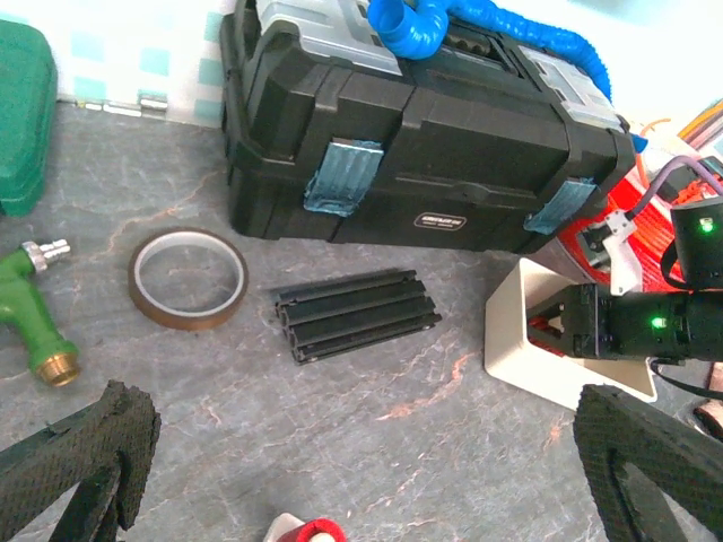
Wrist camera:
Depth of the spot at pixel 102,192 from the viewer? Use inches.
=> about 15.0 inches
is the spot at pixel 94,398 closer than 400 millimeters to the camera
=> yes
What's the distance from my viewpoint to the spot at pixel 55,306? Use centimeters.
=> about 31.4 centimeters
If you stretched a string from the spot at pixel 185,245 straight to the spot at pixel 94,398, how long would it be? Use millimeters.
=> about 145 millimeters
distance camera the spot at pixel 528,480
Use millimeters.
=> about 395 millimeters
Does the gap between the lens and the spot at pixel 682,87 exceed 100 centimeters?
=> no
